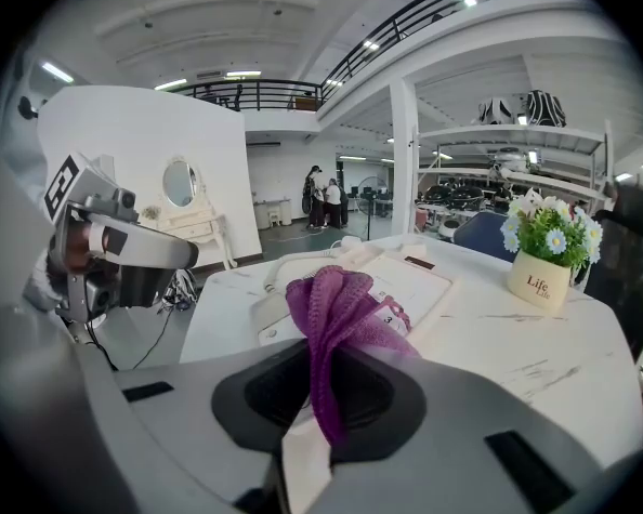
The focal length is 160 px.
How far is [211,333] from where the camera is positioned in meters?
0.18

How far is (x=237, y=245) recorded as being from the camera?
2218mm

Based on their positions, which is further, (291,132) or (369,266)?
(291,132)

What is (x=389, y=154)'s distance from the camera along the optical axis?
4.85 meters

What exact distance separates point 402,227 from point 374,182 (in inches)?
147.87

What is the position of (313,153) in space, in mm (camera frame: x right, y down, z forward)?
(-265, -3249, 4606)

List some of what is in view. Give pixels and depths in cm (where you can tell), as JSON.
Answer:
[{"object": "pot", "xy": [545, 253]}, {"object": "phone", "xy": [385, 287], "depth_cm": 16.7}, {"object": "cloth", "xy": [332, 315], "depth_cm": 8.6}]

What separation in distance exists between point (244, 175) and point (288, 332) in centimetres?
236.7

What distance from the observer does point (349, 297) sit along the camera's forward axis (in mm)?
90

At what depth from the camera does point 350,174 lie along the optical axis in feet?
17.11

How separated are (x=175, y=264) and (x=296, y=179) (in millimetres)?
5211

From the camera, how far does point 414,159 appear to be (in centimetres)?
168.5

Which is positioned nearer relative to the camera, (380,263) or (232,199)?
(380,263)

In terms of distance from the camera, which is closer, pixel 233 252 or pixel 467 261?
pixel 467 261

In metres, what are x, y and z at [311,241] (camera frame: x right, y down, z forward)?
(-0.205, -0.302, 3.220)

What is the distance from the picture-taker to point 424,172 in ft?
5.37

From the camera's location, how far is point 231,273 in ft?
1.17

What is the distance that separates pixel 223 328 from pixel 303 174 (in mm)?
5282
